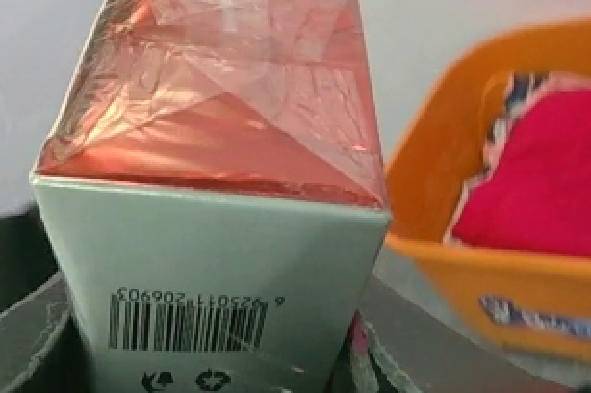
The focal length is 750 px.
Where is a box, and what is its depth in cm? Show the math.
Location: (216, 230)
Endpoints: (64, 272), (370, 272)
Size in pixels = 370 - 64 = 306 px
Real size ≈ 3.5 cm
Depth = focal length · real size / size in pixels = 750 · 3.5 / 306 = 8.6 cm
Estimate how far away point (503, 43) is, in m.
0.732
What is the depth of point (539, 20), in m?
0.708
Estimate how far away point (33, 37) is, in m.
0.914
